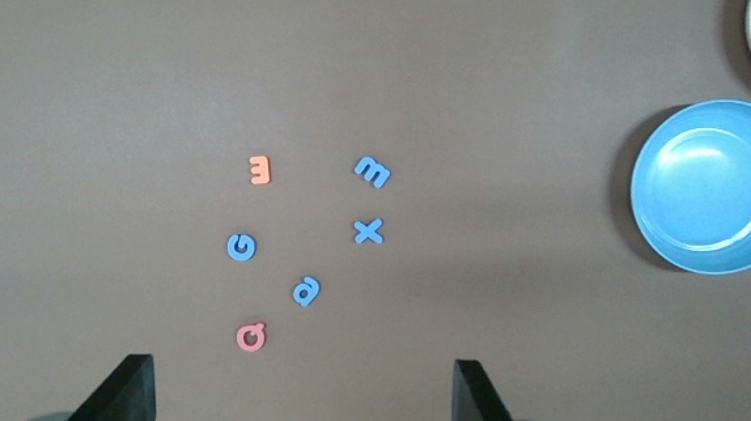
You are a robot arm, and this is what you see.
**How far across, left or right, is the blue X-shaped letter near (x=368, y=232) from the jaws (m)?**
0.047 right

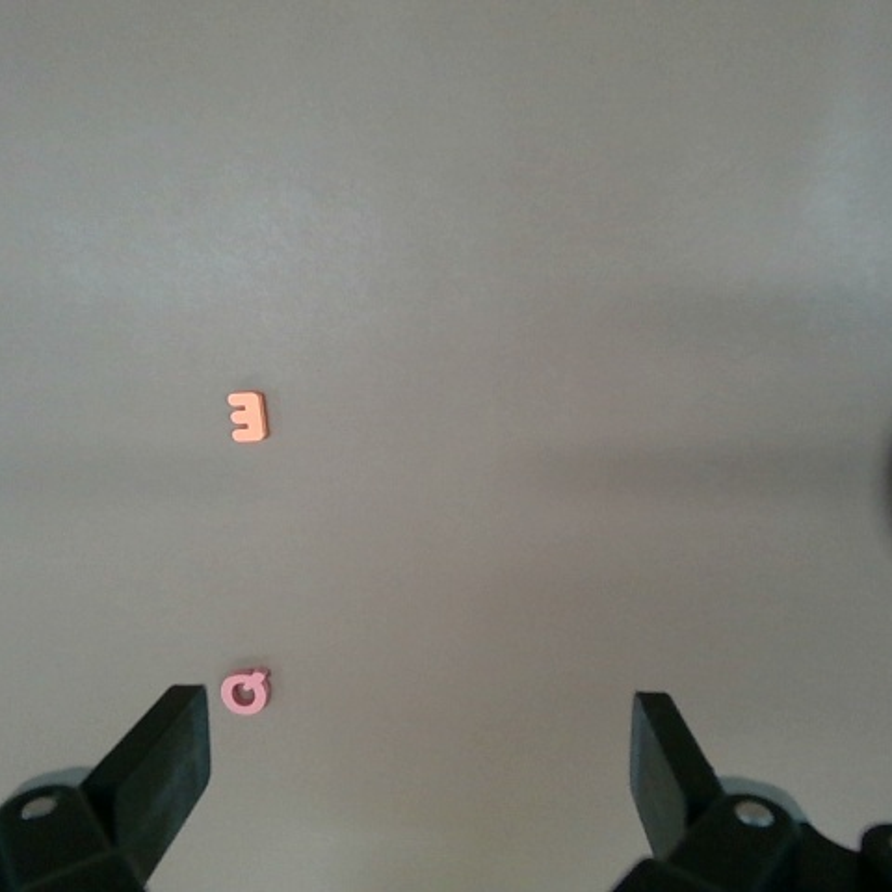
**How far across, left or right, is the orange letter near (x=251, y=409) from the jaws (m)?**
0.128 left

